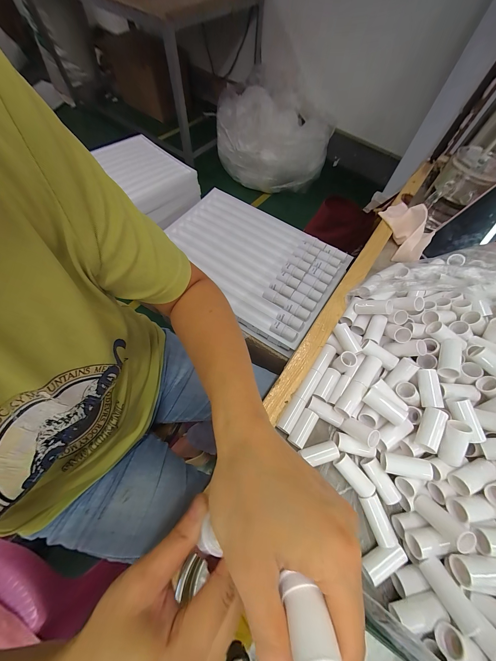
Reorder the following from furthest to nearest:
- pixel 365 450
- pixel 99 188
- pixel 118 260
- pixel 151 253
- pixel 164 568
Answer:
pixel 365 450 > pixel 151 253 > pixel 118 260 > pixel 99 188 > pixel 164 568

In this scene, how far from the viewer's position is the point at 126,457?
1.212 ft

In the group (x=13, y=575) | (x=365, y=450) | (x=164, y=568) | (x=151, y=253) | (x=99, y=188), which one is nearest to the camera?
(x=164, y=568)

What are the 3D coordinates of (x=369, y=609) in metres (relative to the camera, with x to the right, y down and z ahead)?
(0.104, 0.239, 0.193)

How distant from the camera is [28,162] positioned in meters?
0.145

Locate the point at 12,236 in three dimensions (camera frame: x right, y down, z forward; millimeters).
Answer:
(-156, -62, 150)

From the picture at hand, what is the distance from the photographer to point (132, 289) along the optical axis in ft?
0.785

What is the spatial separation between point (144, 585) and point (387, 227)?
554mm

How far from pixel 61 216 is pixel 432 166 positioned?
71.7cm

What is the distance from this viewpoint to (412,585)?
22.5cm

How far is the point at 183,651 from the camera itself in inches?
4.65

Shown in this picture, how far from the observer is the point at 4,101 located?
13.2 centimetres

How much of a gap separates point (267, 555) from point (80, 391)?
217mm

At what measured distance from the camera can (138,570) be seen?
146mm

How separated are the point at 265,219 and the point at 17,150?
0.570 m

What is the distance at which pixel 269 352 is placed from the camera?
0.546 meters

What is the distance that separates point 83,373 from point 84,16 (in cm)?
273.0

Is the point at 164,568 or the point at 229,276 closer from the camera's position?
the point at 164,568

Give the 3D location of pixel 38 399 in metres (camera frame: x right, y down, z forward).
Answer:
(-0.182, 0.060, 0.196)

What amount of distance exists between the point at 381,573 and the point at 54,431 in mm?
352

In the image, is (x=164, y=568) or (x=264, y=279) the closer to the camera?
(x=164, y=568)

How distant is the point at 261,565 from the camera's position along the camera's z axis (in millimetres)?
107
